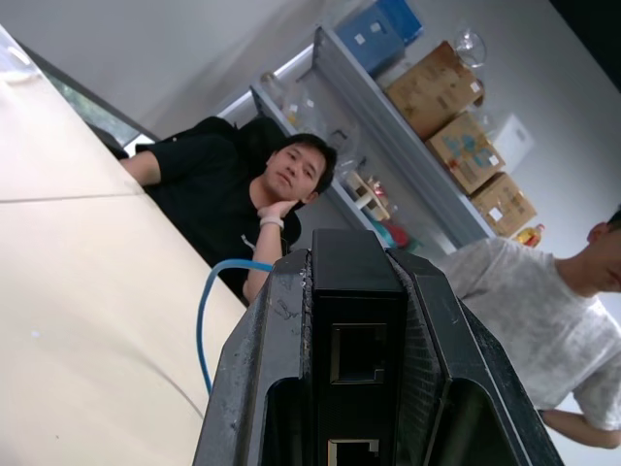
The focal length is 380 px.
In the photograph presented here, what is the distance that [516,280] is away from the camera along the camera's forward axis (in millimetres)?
990

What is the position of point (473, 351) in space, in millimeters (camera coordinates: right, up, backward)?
(26, -19, -61)

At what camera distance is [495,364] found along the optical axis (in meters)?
0.061

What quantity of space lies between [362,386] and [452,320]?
23 millimetres

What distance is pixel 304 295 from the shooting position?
0.072 metres

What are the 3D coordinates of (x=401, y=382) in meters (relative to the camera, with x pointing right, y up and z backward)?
(0.018, -0.029, -0.075)

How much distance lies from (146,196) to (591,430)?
4.061 ft

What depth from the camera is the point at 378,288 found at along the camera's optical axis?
73 mm

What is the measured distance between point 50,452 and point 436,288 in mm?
204

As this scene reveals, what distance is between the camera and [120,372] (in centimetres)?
26.2

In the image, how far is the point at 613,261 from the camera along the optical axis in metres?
0.867

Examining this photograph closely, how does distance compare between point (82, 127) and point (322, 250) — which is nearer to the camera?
point (322, 250)

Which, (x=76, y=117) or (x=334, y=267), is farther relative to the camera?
(x=76, y=117)

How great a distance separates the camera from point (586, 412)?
3.309ft

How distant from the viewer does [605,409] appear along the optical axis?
0.977 meters

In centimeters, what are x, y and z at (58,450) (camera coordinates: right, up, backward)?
(-12.2, -10.6, -18.3)

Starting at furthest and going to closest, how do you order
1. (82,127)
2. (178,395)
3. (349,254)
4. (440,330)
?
(82,127), (178,395), (349,254), (440,330)

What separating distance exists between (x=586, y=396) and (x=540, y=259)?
387mm

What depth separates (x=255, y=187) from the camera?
1.185 m

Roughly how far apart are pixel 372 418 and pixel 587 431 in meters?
1.288

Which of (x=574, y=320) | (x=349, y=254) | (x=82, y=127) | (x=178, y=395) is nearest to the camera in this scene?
(x=349, y=254)

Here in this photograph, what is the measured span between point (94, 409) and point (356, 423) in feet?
0.681

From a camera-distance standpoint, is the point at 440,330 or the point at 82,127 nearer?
the point at 440,330
